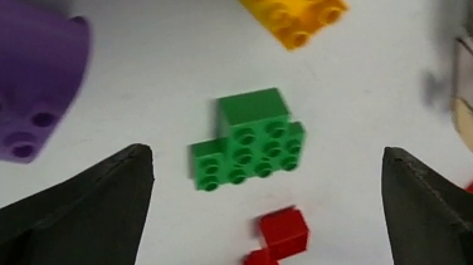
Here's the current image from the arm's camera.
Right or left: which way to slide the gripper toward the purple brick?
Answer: Left.
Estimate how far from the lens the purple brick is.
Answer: 14.5 centimeters.
